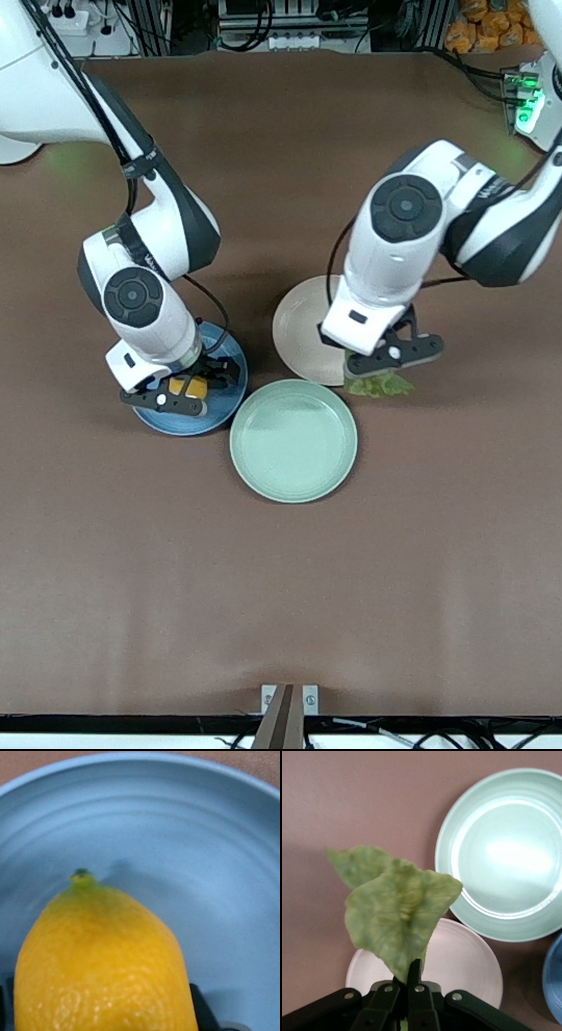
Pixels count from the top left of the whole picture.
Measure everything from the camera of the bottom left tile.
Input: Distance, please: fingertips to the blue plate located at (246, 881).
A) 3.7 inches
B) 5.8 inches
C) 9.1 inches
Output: A
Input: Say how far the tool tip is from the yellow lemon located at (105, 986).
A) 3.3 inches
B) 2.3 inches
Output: A
